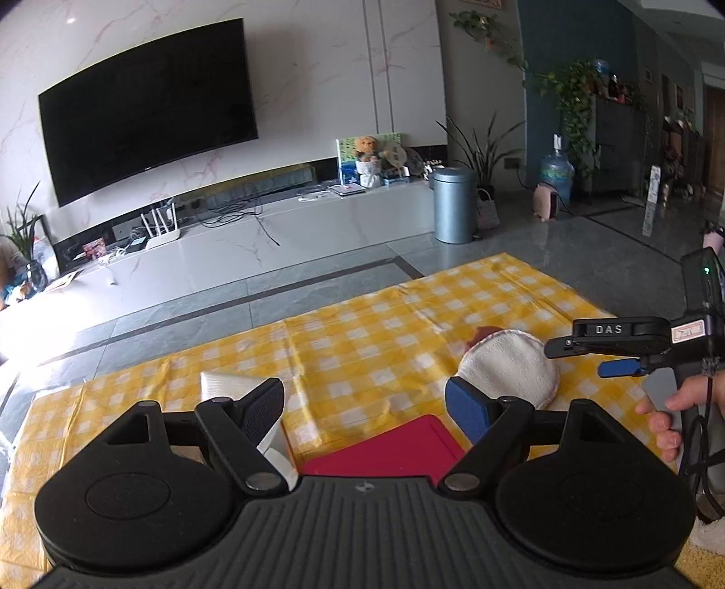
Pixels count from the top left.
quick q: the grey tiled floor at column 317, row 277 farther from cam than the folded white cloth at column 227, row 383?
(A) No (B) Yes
B
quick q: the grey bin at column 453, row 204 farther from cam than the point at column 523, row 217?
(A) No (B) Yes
A
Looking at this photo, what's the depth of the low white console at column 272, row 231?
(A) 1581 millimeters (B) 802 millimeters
A
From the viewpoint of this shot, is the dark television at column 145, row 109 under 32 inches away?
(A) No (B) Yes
A
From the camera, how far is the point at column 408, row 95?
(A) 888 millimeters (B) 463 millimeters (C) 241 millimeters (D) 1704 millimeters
D
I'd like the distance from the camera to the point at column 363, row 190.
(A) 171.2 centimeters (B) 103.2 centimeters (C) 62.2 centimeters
A
